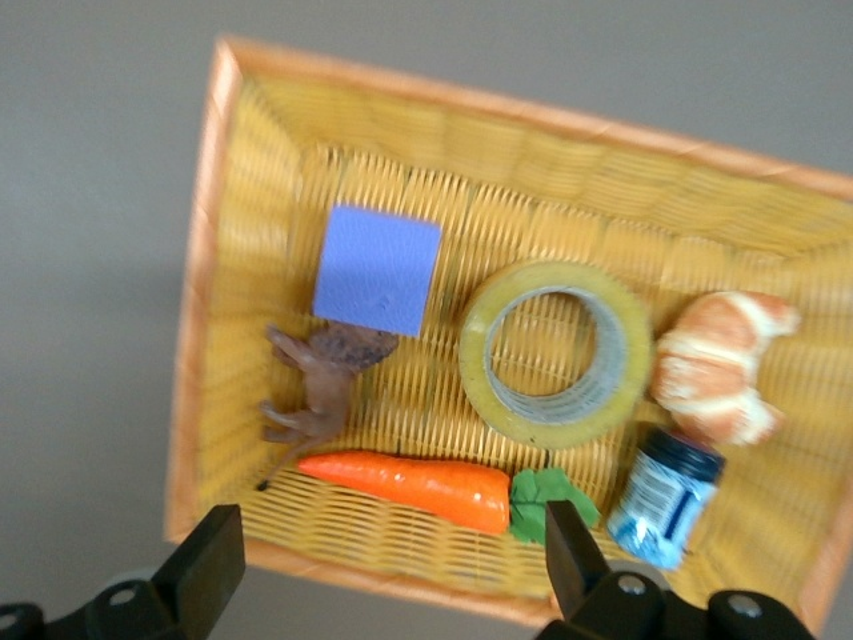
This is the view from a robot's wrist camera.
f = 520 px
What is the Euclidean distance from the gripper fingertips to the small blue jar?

~0.221 metres

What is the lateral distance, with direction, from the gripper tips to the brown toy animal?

0.056 metres left

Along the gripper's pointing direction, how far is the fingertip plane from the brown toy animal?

~0.161 metres

